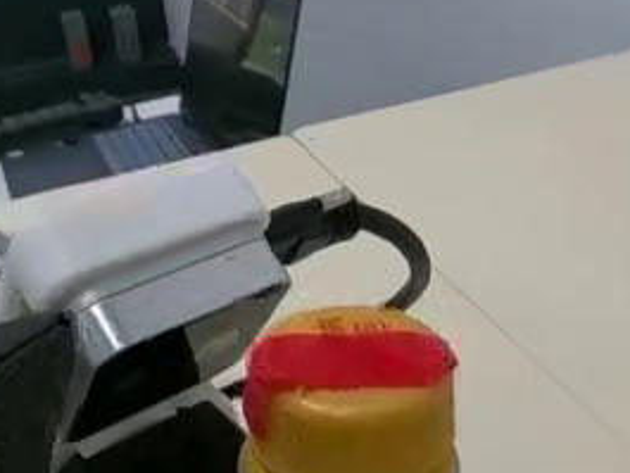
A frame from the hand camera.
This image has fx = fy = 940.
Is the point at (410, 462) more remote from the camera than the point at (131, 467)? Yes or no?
no

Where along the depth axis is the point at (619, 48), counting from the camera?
approximately 34.5in

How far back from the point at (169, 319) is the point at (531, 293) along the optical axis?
approximately 14.2in

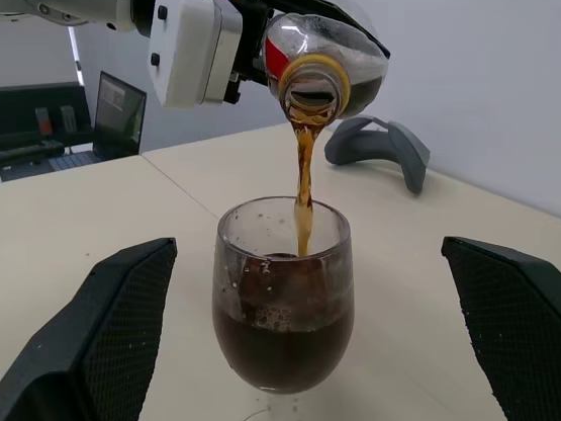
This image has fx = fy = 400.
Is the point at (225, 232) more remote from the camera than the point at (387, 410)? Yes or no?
no

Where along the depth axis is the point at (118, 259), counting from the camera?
approximately 3.1in

